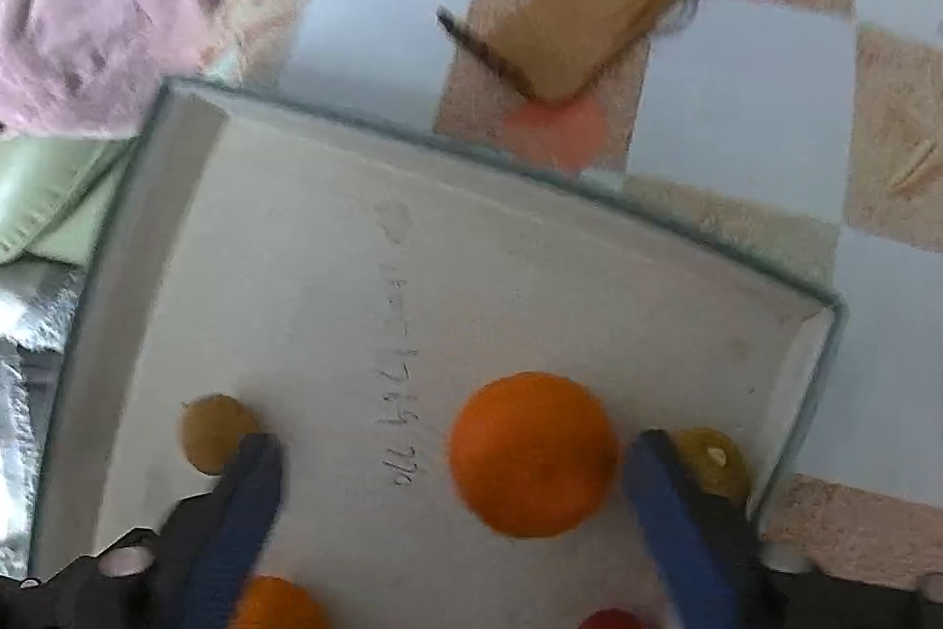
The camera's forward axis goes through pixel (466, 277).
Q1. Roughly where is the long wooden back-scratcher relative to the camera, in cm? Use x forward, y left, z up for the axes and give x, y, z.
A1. 16.6, -3.0, 7.3

